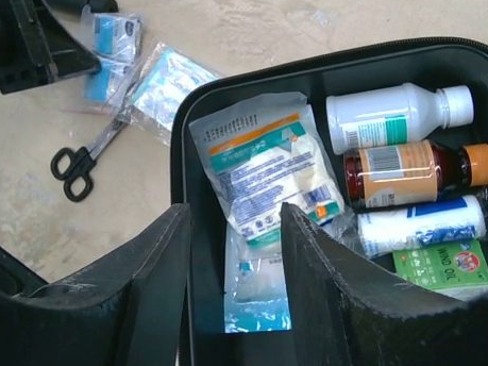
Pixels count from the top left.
How much is the distance from the brown bottle at x=415, y=171 to the white bottle at x=399, y=115? No need to be exact.
4 centimeters.
How wide does the hand have to open to take the white roll? No need to be exact.
3 centimeters.
closer to camera: the gauze packet or the brown bottle at x=415, y=171?
The brown bottle.
